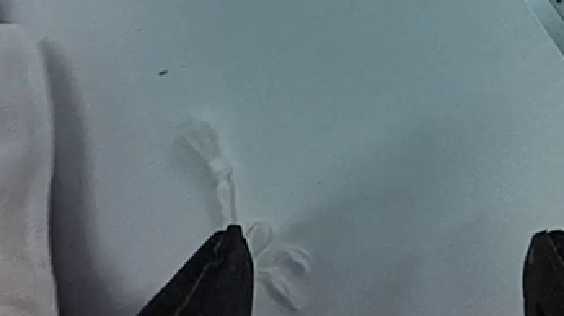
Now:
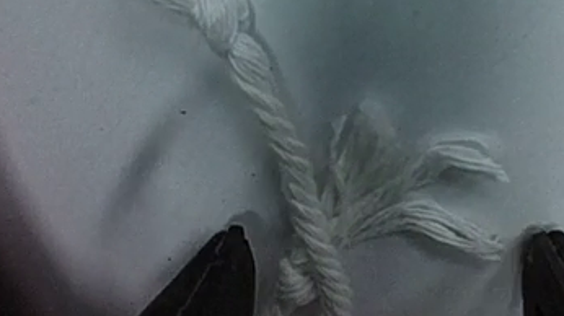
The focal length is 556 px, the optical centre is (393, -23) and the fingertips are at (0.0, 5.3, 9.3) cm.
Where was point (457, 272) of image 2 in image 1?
[282, 310]
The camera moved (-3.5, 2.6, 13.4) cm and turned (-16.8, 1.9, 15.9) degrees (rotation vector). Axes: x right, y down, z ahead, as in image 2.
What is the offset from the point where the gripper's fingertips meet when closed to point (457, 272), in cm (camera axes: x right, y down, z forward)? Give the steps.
In image 1: (282, 310)
Lens distortion: too large to triangulate
Estimated depth ≈ 9.9 cm
Right of the camera ≈ 1.3 cm
Down from the camera ≈ 5.9 cm
Offset = (right, down, depth) - fingertips = (1.3, 5.9, 9.9) - (0.0, 5.3, 9.3) = (1.3, 0.6, 0.6) cm
If I closed now, would that point be between the fingertips? yes
